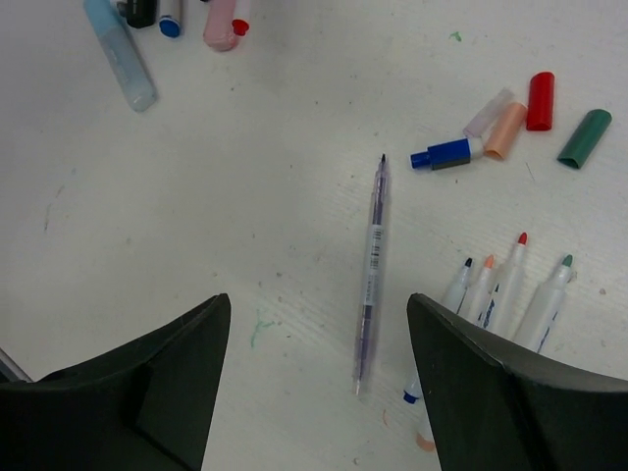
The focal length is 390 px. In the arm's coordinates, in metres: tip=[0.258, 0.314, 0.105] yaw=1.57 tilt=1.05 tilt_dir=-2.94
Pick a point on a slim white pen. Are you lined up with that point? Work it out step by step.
Slim white pen: at (456, 289)
Spot straight below the gripper: (371, 290)
Error right in the picture ≈ 0.049 m
Error up in the picture ≈ 0.001 m
Picture right, in the arm's axes = (cos(yaw), sin(yaw)) = (cos(1.57), sin(1.57)) = (0.001, 1.000)
Picture up, in the arm's axes = (-sin(yaw), cos(yaw)) = (-1.000, 0.001)
Move = error right * picture right + error up * picture up = 0.049 * (0.001, 1.000) + 0.001 * (-1.000, 0.001) = (-0.001, 0.049) m
Goal = tip + move = (0.258, 0.314) + (-0.001, 0.049) = (0.257, 0.363) m
Distance to move = sqrt((-0.001)^2 + 0.049^2) = 0.049 m
Lined up (within 0.02 m)? 0.049 >= 0.02, so no
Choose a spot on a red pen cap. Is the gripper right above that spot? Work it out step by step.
Red pen cap: at (542, 83)
Spot straight below the gripper: (371, 290)
Error right in the picture ≈ 0.100 m
Error up in the picture ≈ 0.113 m
Picture right, in the arm's axes = (cos(yaw), sin(yaw)) = (cos(1.57), sin(1.57)) = (0.001, 1.000)
Picture up, in the arm's axes = (-sin(yaw), cos(yaw)) = (-1.000, 0.001)
Move = error right * picture right + error up * picture up = 0.100 * (0.001, 1.000) + 0.113 * (-1.000, 0.001) = (-0.113, 0.100) m
Goal = tip + move = (0.258, 0.314) + (-0.113, 0.100) = (0.145, 0.414) m
Distance to move = sqrt((-0.113)^2 + 0.100^2) = 0.151 m
Lined up (within 0.02 m)? 0.151 >= 0.02, so no
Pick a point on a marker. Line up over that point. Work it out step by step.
Marker: at (542, 313)
Spot straight below the gripper: (371, 290)
Error right in the picture ≈ 0.092 m
Error up in the picture ≈ -0.012 m
Picture right, in the arm's axes = (cos(yaw), sin(yaw)) = (cos(1.57), sin(1.57)) = (0.001, 1.000)
Picture up, in the arm's axes = (-sin(yaw), cos(yaw)) = (-1.000, 0.001)
Move = error right * picture right + error up * picture up = 0.092 * (0.001, 1.000) + (-0.012) * (-1.000, 0.001) = (0.012, 0.092) m
Goal = tip + move = (0.258, 0.314) + (0.012, 0.092) = (0.270, 0.406) m
Distance to move = sqrt(0.012^2 + 0.092^2) = 0.093 m
Lined up before the move (within 0.02 m)? 0.093 >= 0.02, so no
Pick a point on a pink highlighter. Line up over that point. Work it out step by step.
Pink highlighter: at (219, 36)
Spot straight below the gripper: (371, 290)
Error right in the picture ≈ -0.108 m
Error up in the picture ≈ 0.187 m
Picture right, in the arm's axes = (cos(yaw), sin(yaw)) = (cos(1.57), sin(1.57)) = (0.001, 1.000)
Picture up, in the arm's axes = (-sin(yaw), cos(yaw)) = (-1.000, 0.001)
Move = error right * picture right + error up * picture up = -0.108 * (0.001, 1.000) + 0.187 * (-1.000, 0.001) = (-0.187, -0.108) m
Goal = tip + move = (0.258, 0.314) + (-0.187, -0.108) = (0.071, 0.206) m
Distance to move = sqrt((-0.187)^2 + (-0.108)^2) = 0.216 m
Lined up before the move (within 0.02 m)? 0.216 >= 0.02, so no
